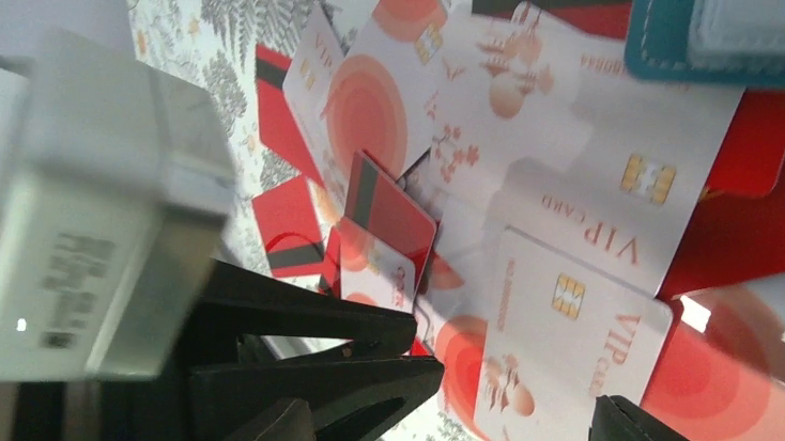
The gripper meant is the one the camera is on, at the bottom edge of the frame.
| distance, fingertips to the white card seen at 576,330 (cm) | 5.2 |
